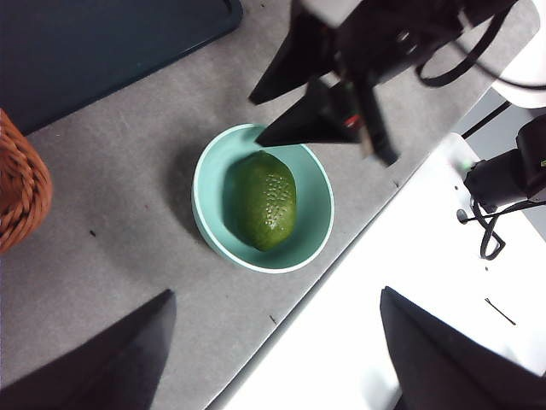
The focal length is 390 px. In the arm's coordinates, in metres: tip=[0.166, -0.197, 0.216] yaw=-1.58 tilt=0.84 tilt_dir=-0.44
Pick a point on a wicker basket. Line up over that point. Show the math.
Wicker basket: pixel (26, 179)
Spot straight below the gripper: (169, 337)
Gap right in the image ≈ -0.100 m
Gap up in the image ≈ 0.078 m
Image right, in the arm's axes = (cos(yaw), sin(yaw)) = (cos(-1.58), sin(-1.58)) = (-0.009, -1.000)
Image up, in the arm's axes = (-sin(yaw), cos(yaw)) = (1.000, -0.009)
Move = gap right × image right + gap up × image up = -0.100 × (-0.009, -1.000) + 0.078 × (1.000, -0.009) = (0.079, 0.099) m
Target = tip + move = (0.166, -0.197) + (0.079, 0.099) = (0.245, -0.098) m
Length of the move = √(0.079² + 0.099²) = 0.127 m
Lined up to begin with (within 0.02 m)? 0.127 ≥ 0.02, so no
